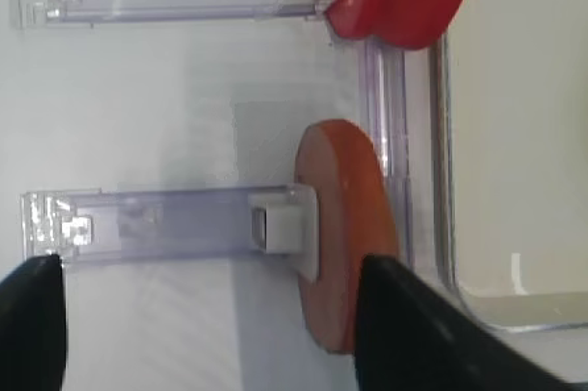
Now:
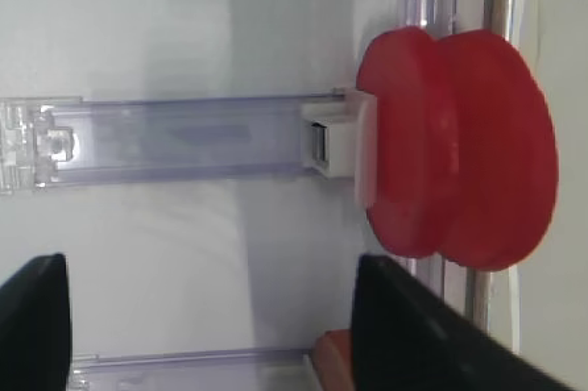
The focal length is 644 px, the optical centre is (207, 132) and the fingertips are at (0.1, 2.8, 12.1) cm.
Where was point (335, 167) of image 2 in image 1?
out of view
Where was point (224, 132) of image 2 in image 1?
out of view
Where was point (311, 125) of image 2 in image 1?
out of view
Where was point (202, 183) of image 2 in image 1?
[191, 26]
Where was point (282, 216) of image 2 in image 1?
[262, 57]
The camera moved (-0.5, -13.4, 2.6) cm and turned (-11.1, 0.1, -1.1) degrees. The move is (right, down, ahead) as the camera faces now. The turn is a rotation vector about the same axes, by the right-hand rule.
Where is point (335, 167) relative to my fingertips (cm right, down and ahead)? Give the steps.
Same point in image 1: out of view, so can't triangulate
Estimated depth ~ 23.1 cm
Right of the camera = (x - centre x) * depth / focal length = (335 - 207) * 23.1 / 644 = 4.6 cm
Down from the camera = (y - centre y) * depth / focal length = (167 - 132) * 23.1 / 644 = 1.3 cm
From the fingertips = (right, down, depth) - fingertips = (4.6, 1.3, 23.1) - (0.1, 2.8, 12.1) = (4.5, -1.5, 11.0) cm
Between the fingers? no
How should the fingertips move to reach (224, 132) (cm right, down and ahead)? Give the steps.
Same point in image 1: out of view, so can't triangulate
Estimated depth ~ 26.9 cm
Right of the camera = (x - centre x) * depth / focal length = (224 - 207) * 26.9 / 644 = 0.7 cm
Down from the camera = (y - centre y) * depth / focal length = (132 - 132) * 26.9 / 644 = 0.0 cm
From the fingertips = (right, down, depth) - fingertips = (0.7, 0.0, 26.9) - (0.1, 2.8, 12.1) = (0.6, -2.8, 14.8) cm
Between the fingers? no
